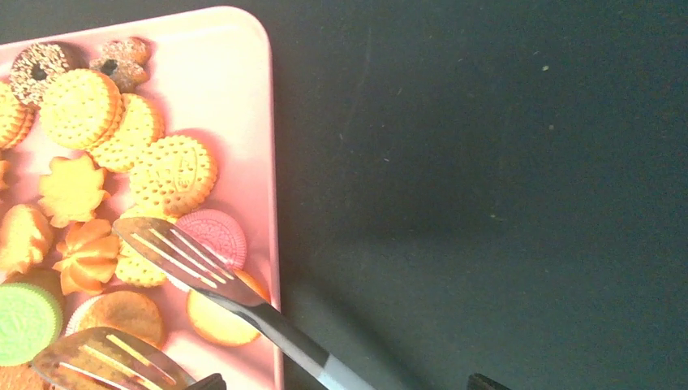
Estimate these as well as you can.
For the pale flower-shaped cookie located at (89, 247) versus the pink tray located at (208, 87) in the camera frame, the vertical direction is down.
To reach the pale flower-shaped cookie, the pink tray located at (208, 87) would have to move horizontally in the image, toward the left.
